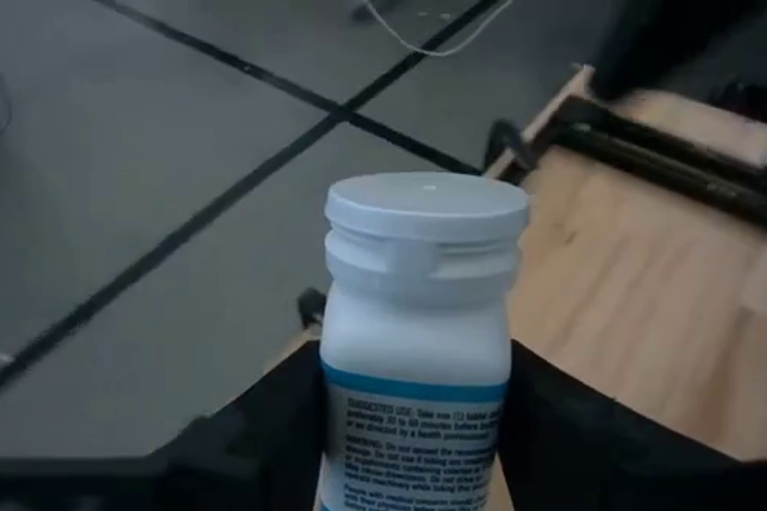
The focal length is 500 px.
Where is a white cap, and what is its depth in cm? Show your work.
Position in the image: (428, 207)
Opposite edges: (327, 207), (527, 207)
Span in the image = 527 - 327 = 200 px
Real span ≈ 3.3 cm
Depth = focal length × real span / span in the image = 500 × 3.3 / 200 = 8.2 cm
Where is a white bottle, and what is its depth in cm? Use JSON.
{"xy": [421, 243], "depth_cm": 7.6}
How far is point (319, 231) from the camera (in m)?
1.66
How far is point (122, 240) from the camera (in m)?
1.66
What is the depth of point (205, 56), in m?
2.32
